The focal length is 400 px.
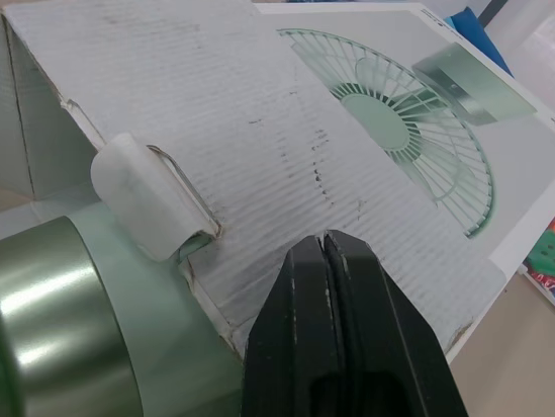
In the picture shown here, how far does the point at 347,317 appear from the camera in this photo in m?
0.069

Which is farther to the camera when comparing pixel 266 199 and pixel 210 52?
pixel 210 52

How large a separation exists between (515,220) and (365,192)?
72mm

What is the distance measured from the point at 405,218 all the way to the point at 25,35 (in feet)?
0.399

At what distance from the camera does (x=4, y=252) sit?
92mm

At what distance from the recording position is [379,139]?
5.86 inches

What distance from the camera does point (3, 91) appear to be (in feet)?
0.417

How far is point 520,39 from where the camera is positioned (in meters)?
0.528

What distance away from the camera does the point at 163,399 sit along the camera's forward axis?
0.092 meters

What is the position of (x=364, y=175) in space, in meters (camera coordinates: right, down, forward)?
(0.029, -0.011, 0.131)

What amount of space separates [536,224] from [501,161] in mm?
33

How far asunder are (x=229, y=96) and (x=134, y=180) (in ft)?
0.162

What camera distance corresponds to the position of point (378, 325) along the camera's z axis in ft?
0.213

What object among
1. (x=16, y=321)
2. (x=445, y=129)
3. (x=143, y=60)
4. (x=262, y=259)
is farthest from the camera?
(x=445, y=129)

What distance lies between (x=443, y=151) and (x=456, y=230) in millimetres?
44

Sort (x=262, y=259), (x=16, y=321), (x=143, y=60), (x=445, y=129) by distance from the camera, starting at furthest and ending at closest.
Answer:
(x=445, y=129) > (x=143, y=60) > (x=262, y=259) > (x=16, y=321)

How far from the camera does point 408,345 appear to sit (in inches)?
2.48

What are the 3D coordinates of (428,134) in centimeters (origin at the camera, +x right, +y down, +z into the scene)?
(6.4, -3.2, 16.7)

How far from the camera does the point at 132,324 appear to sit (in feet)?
0.284

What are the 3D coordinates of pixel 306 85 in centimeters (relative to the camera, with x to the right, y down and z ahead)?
(1.1, -4.5, 14.6)

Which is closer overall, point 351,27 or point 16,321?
point 16,321

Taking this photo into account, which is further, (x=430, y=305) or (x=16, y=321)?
(x=430, y=305)
